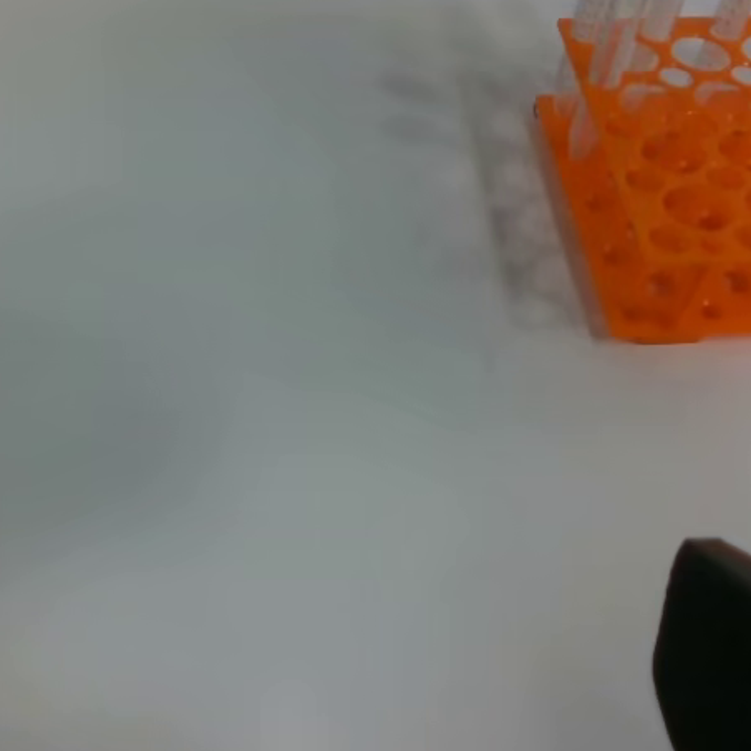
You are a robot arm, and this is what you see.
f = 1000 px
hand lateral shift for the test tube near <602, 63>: Right: 14.6 cm
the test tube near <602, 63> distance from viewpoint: 43.2 cm
